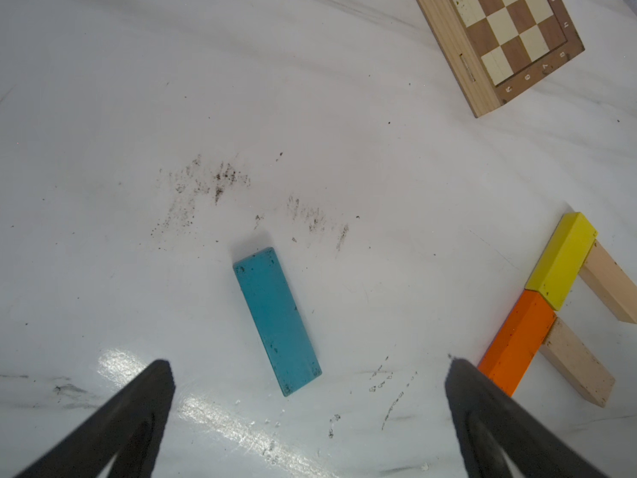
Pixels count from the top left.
Compute the norm of the vector from the orange block @ (519, 339) to the yellow block @ (559, 264). (in m) Number only.
0.078
What's the actual width across the teal-blue plank, in m? Number only.
0.029
real length of the teal-blue plank, in m? Number only.
0.089
The teal-blue plank and the orange block @ (519, 339): which one is nearer to the camera?
teal-blue plank
Compute the depth of the yellow block @ (559, 264) in camera coordinates. (in m) Number only.
0.263
